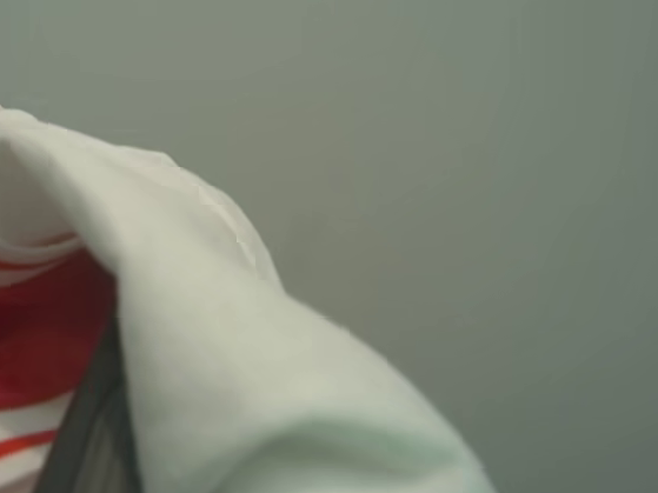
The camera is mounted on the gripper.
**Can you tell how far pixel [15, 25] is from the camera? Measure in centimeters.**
55.4

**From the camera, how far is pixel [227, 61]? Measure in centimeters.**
55.9

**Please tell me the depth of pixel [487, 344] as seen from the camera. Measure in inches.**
24.3

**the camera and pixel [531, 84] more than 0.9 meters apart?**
No

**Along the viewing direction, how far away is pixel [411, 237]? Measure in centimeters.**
59.6

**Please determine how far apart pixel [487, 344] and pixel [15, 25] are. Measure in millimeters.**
586

